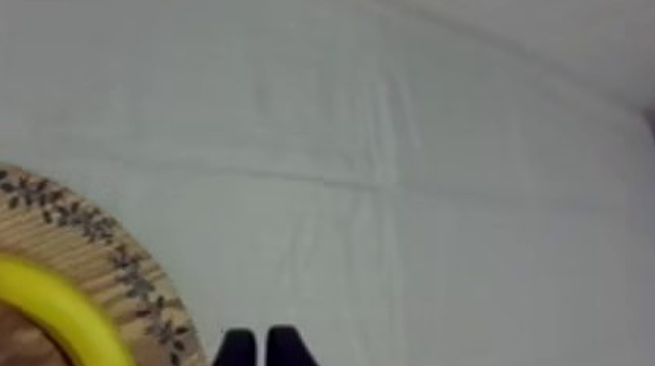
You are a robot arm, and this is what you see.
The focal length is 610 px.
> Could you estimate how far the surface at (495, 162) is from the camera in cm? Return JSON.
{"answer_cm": 66.7}
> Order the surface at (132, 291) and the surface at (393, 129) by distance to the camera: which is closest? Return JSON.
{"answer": "surface at (132, 291)"}
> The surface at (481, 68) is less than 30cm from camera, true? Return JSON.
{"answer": false}
